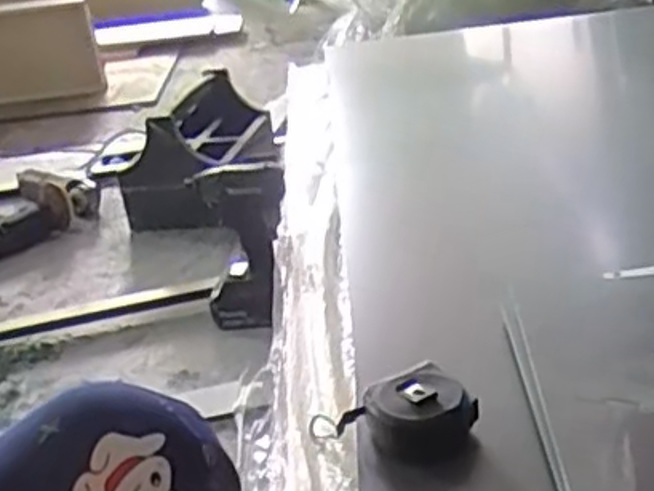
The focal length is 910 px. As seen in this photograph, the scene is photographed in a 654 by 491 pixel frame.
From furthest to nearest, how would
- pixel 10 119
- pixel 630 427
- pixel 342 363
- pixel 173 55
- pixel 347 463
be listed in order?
pixel 173 55 > pixel 10 119 > pixel 342 363 > pixel 347 463 > pixel 630 427

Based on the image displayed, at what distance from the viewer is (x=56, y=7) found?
2567mm

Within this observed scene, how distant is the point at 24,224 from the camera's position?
5.013 ft

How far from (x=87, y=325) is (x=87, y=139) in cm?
101.7

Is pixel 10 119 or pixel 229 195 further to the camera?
pixel 10 119

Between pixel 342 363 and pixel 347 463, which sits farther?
pixel 342 363

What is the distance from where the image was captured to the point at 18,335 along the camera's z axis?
4.108 feet

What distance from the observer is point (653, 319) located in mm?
875

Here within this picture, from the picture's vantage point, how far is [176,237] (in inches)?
59.56

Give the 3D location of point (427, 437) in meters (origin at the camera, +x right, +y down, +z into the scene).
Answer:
(0.079, 0.150, 0.701)

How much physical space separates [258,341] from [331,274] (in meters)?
0.20

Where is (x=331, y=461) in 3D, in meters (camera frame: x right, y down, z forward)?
(0.004, 0.182, 0.760)

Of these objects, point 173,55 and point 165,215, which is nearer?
point 165,215

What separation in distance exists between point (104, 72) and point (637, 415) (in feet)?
7.03

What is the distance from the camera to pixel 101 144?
2131 millimetres

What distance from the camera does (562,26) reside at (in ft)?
7.20

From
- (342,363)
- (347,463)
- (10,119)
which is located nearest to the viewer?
(347,463)

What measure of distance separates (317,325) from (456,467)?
279mm

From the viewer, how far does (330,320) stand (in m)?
0.95

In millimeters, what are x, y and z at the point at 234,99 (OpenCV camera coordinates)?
(-176, -277, 1766)

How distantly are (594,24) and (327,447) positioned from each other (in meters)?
1.63

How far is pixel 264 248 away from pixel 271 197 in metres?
0.07

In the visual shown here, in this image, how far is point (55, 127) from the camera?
2.27 m
